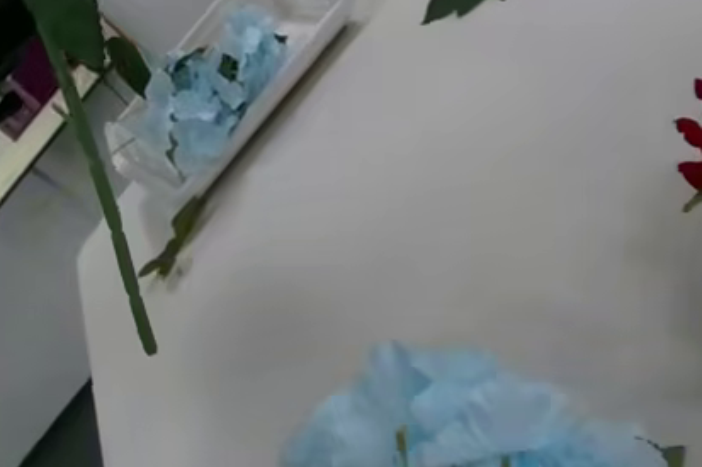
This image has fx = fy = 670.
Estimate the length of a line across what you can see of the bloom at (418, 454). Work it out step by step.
Actual size ≈ 17.1 cm
Endpoints: (283, 450), (665, 463)
Apparent size = √((665 - 283)² + (463 - 450)²) = 382 px
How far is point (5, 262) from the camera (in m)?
2.562
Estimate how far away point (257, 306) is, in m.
0.596
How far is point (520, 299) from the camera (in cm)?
37.6
